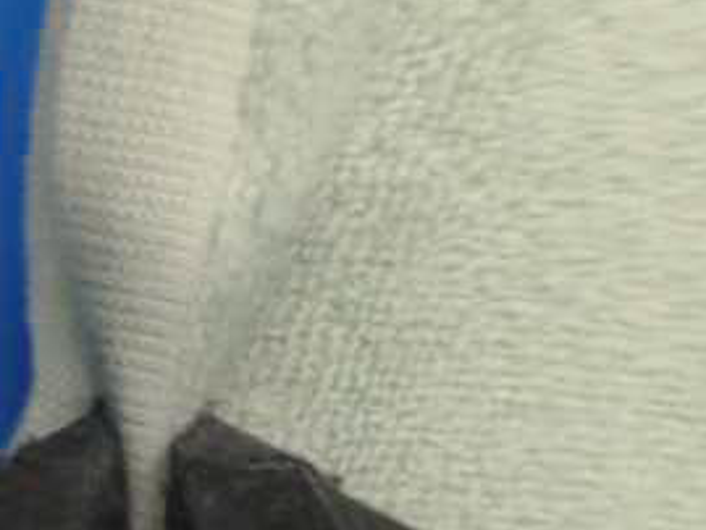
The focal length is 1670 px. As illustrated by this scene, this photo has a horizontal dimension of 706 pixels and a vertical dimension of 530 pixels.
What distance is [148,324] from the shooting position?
0.149 m

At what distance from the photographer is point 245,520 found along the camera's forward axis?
0.393 ft

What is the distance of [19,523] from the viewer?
110mm

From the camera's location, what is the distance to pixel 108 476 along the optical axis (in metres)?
0.134

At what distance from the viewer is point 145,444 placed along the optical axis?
15.3 cm

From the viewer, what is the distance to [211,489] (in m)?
0.128

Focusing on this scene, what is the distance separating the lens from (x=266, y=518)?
0.120 m

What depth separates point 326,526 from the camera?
120 mm

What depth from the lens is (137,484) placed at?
6.02 inches
